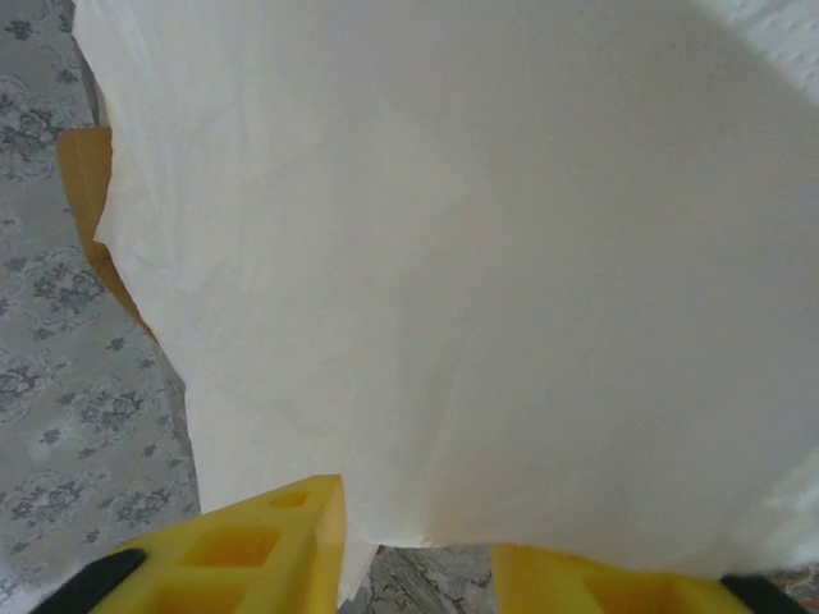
**Question:** What is the remaining forward travel for the fingers to reach the white paper sheet at (448, 256)? (in centimeters)
**Answer:** 2.6

**Question:** Report the horizontal and vertical correction that brings the gripper in line with the white paper sheet at (448, 256). (in centimeters)
**Answer:** 0.7 right / 3.8 up

